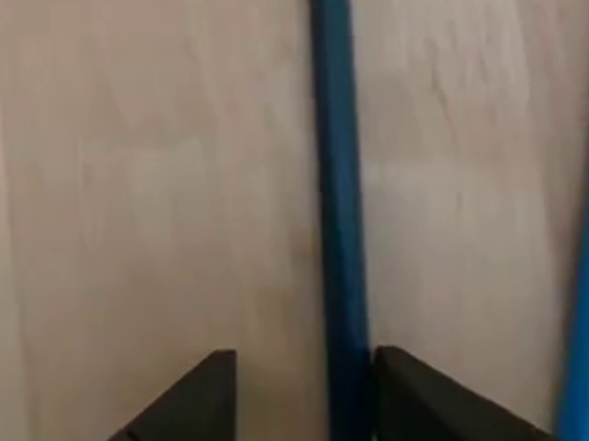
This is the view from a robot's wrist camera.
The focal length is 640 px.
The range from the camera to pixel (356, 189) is 106 millimeters.
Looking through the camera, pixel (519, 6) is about 113 millimeters away.
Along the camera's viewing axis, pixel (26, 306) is 98 millimeters out.
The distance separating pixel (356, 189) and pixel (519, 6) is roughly 42 millimeters.
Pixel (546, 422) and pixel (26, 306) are 88 millimeters apart.
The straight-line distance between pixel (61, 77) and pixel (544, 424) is 98 millimeters.
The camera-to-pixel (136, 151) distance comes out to 102 millimeters.
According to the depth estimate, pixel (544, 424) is 107 millimeters from the camera.
